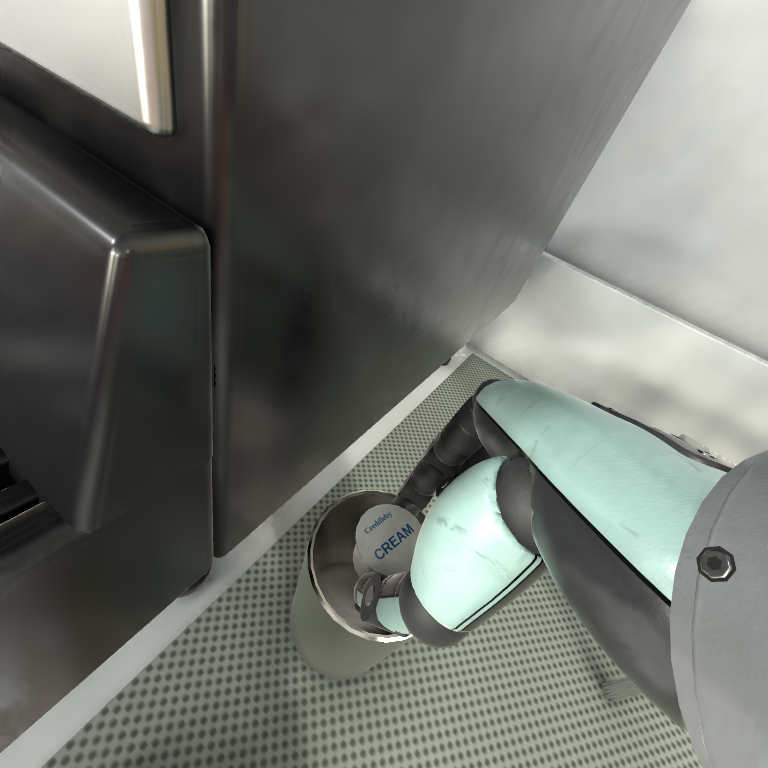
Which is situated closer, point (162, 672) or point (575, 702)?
point (162, 672)

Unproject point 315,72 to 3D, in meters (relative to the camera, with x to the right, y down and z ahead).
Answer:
(-0.011, -0.050, 0.058)

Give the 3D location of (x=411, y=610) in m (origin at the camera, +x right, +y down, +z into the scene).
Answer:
(0.008, 0.063, 0.101)

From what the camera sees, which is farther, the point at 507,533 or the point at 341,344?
the point at 341,344

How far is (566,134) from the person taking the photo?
203mm

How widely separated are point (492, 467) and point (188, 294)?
2.96 inches

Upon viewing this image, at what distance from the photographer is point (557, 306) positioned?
45.8 centimetres

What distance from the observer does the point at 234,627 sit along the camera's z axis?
0.21 meters

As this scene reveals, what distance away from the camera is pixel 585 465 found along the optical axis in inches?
2.71

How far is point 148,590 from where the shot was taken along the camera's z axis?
4.32 inches

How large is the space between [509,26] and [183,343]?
11.6cm

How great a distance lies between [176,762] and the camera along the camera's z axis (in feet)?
0.55

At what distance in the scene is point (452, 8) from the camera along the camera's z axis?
0.07m

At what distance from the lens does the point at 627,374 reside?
44.7 centimetres

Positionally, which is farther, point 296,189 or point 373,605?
point 373,605

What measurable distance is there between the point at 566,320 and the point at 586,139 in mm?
242

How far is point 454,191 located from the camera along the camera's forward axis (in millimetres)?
126

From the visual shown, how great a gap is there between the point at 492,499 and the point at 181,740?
0.21 m

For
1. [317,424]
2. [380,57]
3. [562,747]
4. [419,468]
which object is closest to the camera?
[380,57]

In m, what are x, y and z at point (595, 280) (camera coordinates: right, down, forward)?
(0.248, -0.121, 0.425)

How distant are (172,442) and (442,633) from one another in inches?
3.32

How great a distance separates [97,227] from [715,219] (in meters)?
0.51

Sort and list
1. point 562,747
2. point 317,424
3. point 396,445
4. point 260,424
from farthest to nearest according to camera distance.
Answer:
point 396,445 → point 562,747 → point 317,424 → point 260,424
